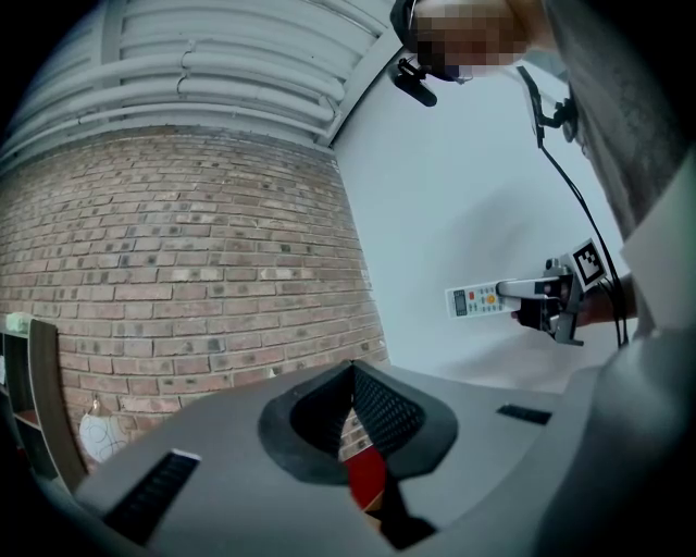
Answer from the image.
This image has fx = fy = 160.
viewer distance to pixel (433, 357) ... 58.0cm
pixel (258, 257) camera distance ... 59.2cm
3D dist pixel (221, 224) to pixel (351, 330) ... 70.6cm
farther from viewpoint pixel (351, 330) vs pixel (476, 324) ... pixel (351, 330)
